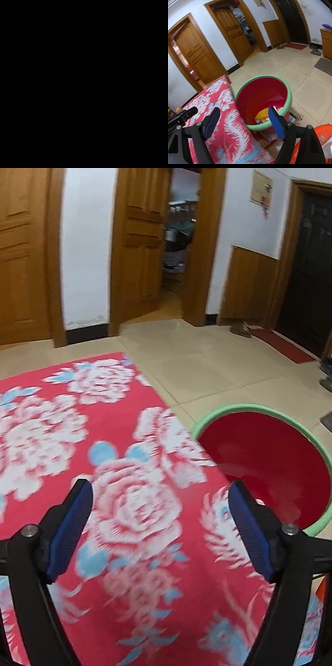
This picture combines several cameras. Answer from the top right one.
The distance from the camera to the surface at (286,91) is 26.0 cm.
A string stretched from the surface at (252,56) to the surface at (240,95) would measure 210.0 cm.
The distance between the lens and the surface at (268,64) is 156.1 cm.
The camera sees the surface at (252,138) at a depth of 16.2 cm.
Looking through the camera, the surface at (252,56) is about 228.9 cm away.
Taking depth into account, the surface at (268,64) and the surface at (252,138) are 154.2 cm apart.
